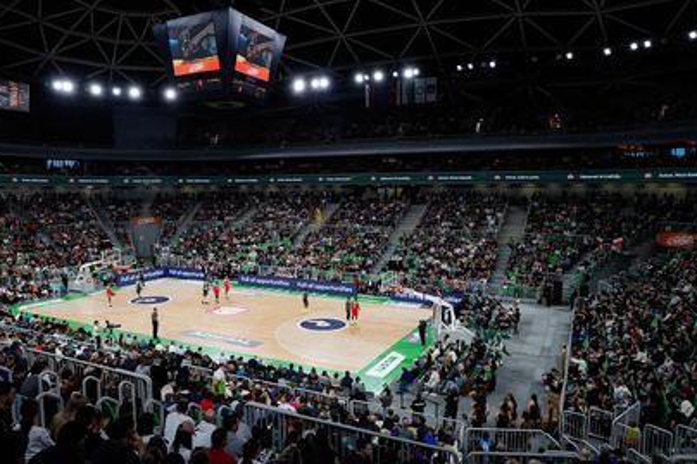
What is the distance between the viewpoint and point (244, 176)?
176 feet

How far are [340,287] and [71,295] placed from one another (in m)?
18.3

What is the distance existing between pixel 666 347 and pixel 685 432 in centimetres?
545

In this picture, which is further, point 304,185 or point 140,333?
point 304,185

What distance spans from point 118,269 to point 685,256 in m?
37.1

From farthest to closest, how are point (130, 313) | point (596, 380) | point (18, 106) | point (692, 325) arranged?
1. point (18, 106)
2. point (130, 313)
3. point (692, 325)
4. point (596, 380)

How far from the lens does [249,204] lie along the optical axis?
51897 mm

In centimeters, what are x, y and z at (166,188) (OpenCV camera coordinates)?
(-2100, -493, 5764)

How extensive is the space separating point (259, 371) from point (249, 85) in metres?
16.5

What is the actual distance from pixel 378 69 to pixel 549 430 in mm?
36296

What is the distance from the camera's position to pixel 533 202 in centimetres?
4043

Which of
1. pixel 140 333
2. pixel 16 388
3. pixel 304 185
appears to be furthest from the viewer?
pixel 304 185

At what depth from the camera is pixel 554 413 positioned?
1408 cm

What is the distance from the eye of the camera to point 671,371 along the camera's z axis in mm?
15145

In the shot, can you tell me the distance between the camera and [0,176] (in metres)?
42.9

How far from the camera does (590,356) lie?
17.3m

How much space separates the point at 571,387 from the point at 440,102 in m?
36.0

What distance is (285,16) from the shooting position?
34105 millimetres

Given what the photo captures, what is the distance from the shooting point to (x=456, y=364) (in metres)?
18.1

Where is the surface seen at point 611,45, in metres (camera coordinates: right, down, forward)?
(17.75, -12.59, 35.75)

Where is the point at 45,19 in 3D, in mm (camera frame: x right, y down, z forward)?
(-20793, -14519, 34384)

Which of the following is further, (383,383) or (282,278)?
(282,278)

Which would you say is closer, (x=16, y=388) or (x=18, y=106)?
(x=16, y=388)
